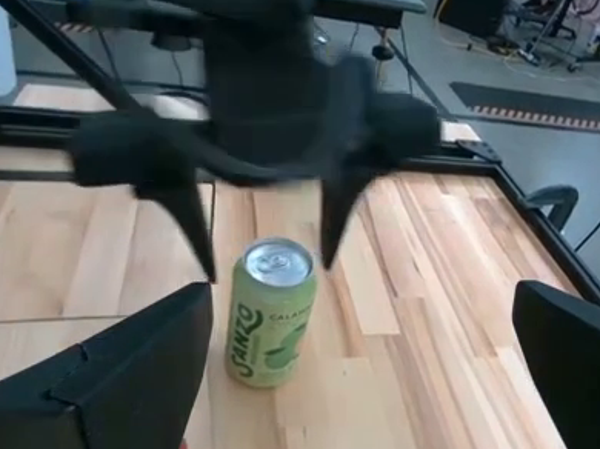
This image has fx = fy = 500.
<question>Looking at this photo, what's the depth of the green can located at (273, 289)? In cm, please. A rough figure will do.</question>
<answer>Roughly 36 centimeters</answer>
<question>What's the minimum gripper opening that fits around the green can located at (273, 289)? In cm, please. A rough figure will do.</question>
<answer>Roughly 6 centimeters</answer>
